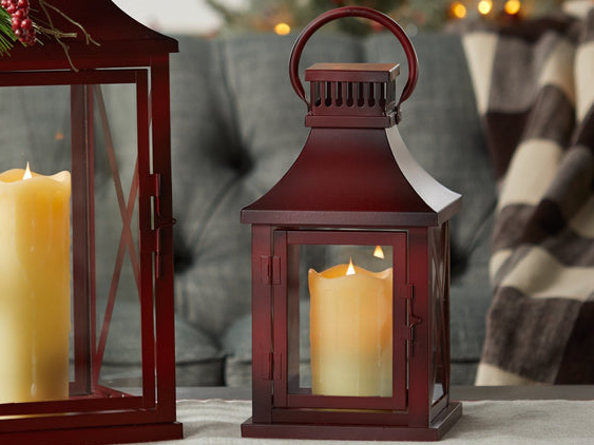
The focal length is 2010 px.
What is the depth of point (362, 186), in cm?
167.7
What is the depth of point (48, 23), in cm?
166.1
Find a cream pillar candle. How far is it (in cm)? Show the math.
Position in the image: (26, 287)
Opposite edges: (26, 167), (26, 399)
Size in pixels = 399 - 167 = 232 px
Physical size ≈ 19.4 cm
Depth = focal length × physical size / size in pixels = 2010 × 19.4 / 232 = 168.1 cm
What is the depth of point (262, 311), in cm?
170.6
